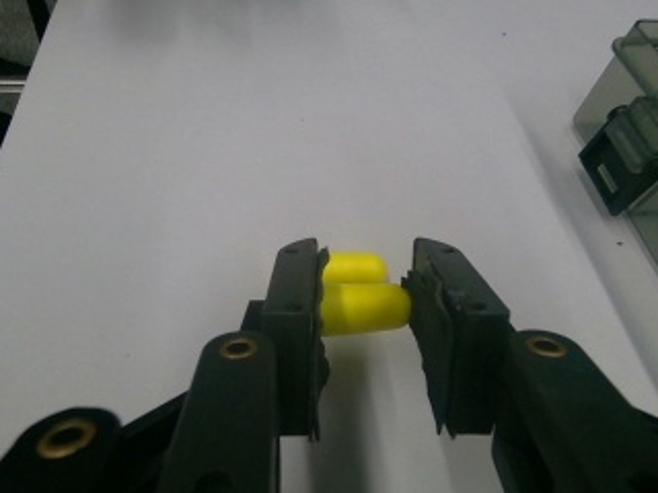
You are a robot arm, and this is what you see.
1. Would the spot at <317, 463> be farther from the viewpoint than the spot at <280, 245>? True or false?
False
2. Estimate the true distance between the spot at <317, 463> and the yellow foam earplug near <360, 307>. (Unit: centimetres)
4.2 cm
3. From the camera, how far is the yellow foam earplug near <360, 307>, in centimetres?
9.1 cm
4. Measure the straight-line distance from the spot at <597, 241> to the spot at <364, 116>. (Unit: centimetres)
9.4 cm
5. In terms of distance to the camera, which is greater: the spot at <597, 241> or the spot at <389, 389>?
The spot at <597, 241>
